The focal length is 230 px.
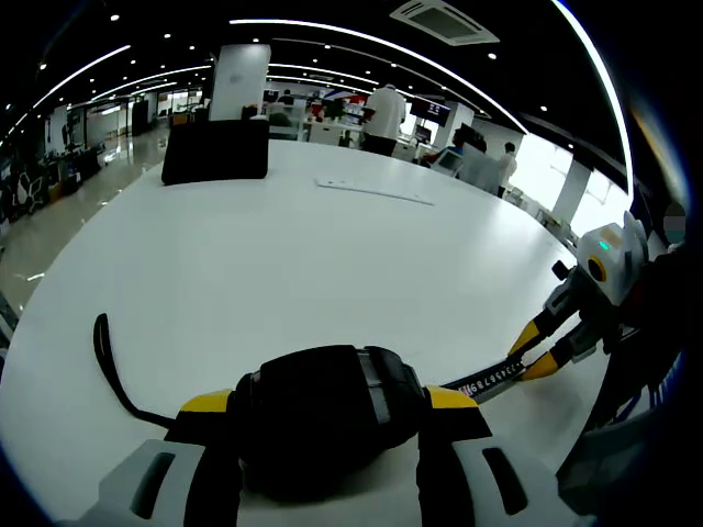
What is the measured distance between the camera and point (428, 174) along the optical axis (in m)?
0.773

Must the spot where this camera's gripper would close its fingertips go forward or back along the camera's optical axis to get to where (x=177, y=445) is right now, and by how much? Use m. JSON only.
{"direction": "back", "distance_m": 0.067}

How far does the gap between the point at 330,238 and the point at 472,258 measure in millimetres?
230

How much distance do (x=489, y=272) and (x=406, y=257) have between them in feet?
0.490

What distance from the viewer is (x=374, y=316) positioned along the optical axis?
0.206 meters

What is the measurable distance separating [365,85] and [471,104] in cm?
296.4

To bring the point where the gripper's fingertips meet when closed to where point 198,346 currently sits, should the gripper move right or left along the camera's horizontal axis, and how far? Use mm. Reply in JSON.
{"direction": "left", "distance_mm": 111}

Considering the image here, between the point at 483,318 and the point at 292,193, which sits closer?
the point at 483,318

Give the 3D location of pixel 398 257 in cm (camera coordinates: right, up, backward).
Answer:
(7.2, 2.7, -28.5)

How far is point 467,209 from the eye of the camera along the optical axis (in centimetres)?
54.7

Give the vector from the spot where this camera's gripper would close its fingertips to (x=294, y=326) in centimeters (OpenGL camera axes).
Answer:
(-4.0, 2.0, -6.7)

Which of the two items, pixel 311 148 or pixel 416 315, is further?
pixel 311 148

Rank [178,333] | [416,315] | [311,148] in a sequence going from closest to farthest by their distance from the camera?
[178,333] → [416,315] → [311,148]

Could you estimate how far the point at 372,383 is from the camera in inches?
2.84

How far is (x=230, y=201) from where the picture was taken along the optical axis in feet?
1.044

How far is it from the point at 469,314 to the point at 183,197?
45.3cm

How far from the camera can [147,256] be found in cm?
20.1

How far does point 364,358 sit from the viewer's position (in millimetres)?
79

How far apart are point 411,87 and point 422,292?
7.359m

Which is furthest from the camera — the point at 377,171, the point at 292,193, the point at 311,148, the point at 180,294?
the point at 311,148

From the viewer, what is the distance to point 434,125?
17.087 ft

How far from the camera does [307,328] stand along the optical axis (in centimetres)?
18.3

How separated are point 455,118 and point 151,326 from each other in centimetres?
719.8

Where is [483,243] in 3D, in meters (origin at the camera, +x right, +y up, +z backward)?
(0.282, 0.070, -0.394)

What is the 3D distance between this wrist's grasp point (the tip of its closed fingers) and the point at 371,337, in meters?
0.077

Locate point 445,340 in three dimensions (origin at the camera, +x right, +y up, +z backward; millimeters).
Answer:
(99, -58, -198)

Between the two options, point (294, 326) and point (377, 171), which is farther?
point (377, 171)
